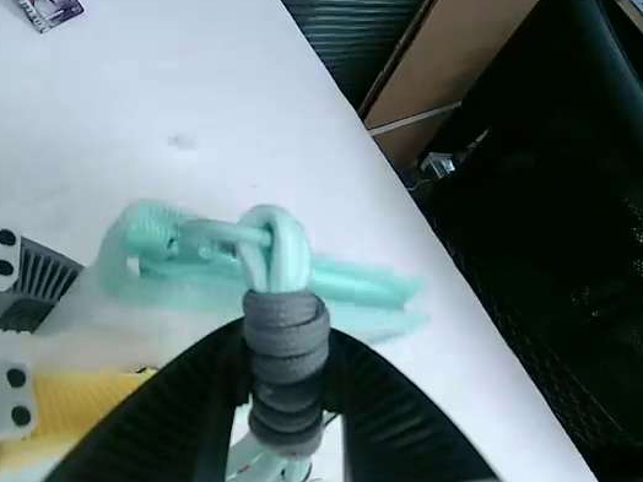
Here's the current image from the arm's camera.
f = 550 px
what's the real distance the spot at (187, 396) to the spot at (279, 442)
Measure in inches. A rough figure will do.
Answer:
1
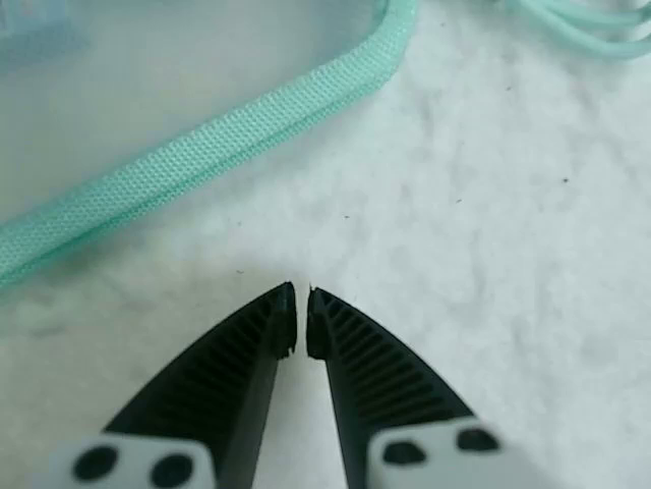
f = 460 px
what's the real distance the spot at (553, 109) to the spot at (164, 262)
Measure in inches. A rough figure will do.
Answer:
6
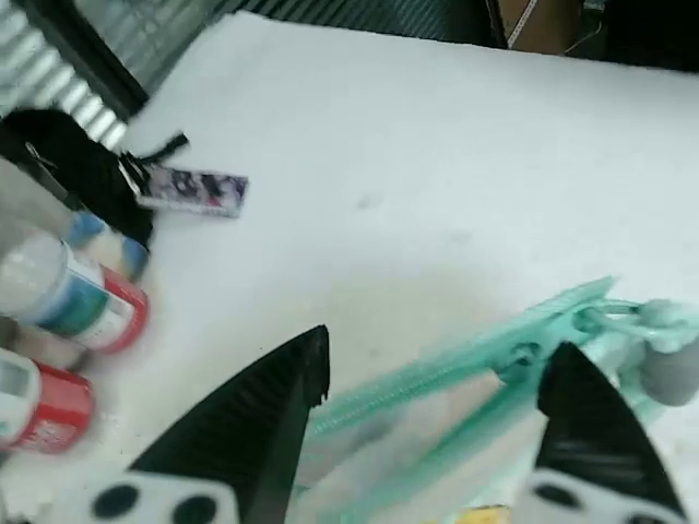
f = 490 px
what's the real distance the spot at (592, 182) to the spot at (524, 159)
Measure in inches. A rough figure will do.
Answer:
2
